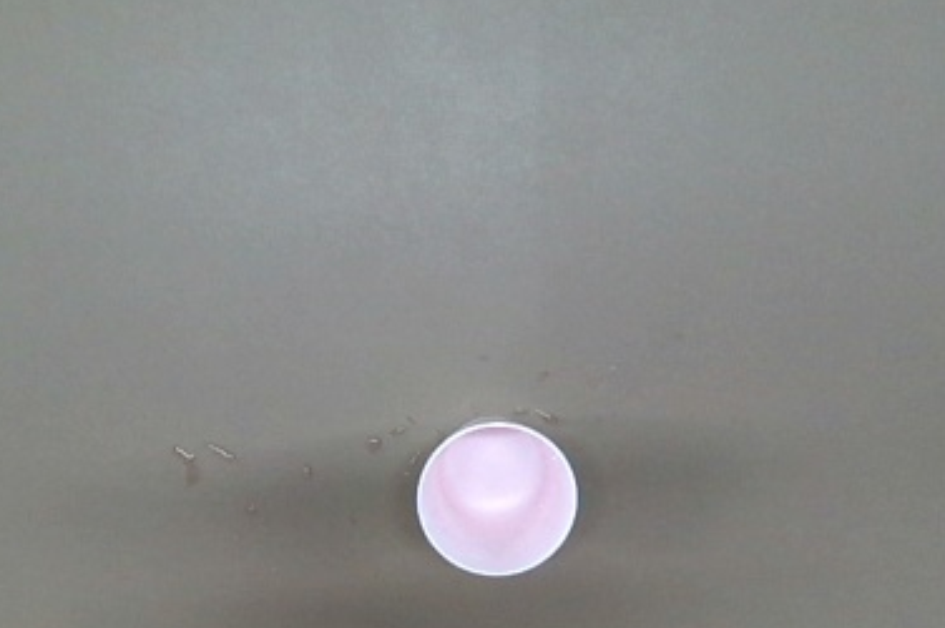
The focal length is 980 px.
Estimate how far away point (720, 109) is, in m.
0.513
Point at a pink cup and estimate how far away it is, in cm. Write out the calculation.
Location: (498, 501)
Edges: (415, 499), (576, 499)
Size in pixels = 576 - 415 = 161 px
Actual size: about 8.3 cm
Depth = focal length * actual size / size in pixels = 980 * 8.3 / 161 = 50.5 cm
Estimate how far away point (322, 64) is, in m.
0.510
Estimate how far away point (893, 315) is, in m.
0.531
